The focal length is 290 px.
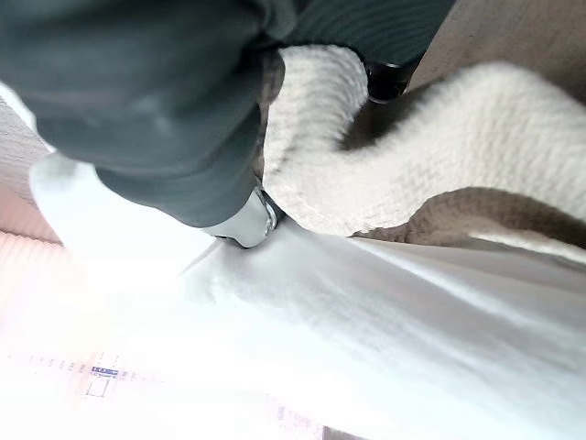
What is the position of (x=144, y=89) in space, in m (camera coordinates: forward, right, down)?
(0.051, -0.024, -0.026)

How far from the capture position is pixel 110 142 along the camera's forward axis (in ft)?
0.209

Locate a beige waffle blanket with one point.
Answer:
(431, 156)

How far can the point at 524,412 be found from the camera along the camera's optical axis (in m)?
0.097

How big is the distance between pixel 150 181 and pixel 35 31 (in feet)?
0.132

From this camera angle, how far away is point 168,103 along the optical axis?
5.6 cm

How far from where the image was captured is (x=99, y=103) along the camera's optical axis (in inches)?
2.12

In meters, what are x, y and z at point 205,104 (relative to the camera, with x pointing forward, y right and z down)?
(0.062, -0.016, -0.028)

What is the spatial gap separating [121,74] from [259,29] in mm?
34

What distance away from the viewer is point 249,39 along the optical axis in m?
0.064

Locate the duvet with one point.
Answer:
(385, 312)

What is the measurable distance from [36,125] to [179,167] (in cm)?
3.1

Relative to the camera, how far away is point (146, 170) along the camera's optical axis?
73 mm

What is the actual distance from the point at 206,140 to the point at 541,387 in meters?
0.135

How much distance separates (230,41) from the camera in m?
0.058

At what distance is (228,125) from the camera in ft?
0.235
